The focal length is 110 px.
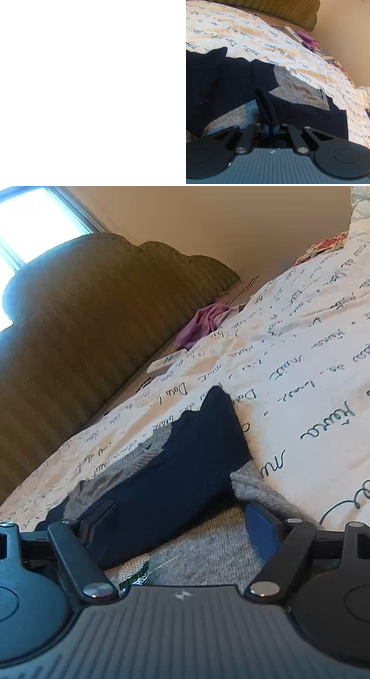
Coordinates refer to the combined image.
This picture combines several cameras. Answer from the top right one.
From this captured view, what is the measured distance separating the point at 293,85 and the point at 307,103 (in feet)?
0.183

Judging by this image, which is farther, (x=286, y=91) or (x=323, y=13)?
(x=323, y=13)

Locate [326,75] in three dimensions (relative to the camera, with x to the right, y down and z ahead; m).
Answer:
(0.215, -0.073, 0.429)

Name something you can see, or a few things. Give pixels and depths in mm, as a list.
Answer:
- bedspread (245,32): 275 mm

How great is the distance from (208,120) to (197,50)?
14.6 cm

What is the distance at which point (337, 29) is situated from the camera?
145.4 cm

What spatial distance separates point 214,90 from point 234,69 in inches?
2.45

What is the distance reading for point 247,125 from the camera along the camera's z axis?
0.457 feet

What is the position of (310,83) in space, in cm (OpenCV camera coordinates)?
(10.2, -2.8, 32.0)

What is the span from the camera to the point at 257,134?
0.096 metres

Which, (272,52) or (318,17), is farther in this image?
(318,17)

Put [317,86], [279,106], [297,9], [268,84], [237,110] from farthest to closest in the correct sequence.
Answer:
[297,9], [317,86], [268,84], [279,106], [237,110]

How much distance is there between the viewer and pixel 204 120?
0.098 meters

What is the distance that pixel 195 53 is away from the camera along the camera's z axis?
0.141 m

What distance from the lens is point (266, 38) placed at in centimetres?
32.1

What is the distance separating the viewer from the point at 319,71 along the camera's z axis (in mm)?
412

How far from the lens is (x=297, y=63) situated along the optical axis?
1.113ft

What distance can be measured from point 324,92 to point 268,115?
273 millimetres
